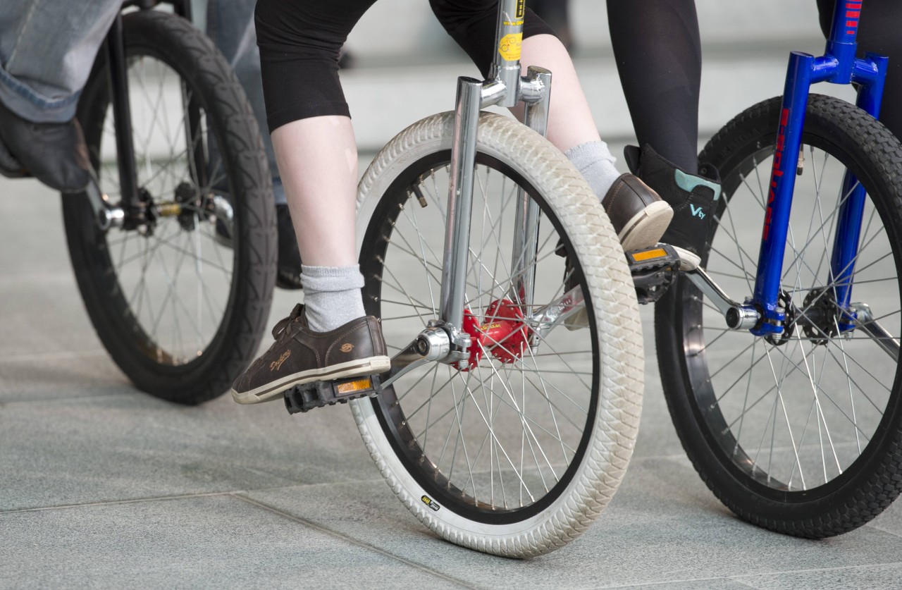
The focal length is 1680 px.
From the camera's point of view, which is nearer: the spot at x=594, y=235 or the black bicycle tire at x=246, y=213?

The spot at x=594, y=235

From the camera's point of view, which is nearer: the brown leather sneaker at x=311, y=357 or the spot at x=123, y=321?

The brown leather sneaker at x=311, y=357

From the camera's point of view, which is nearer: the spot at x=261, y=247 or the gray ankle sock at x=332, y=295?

The gray ankle sock at x=332, y=295

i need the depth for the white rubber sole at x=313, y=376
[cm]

Approximately 181.0 centimetres

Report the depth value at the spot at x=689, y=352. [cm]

Approximately 202.2 centimetres

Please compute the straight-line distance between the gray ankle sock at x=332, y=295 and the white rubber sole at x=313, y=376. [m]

Approximately 0.090 metres

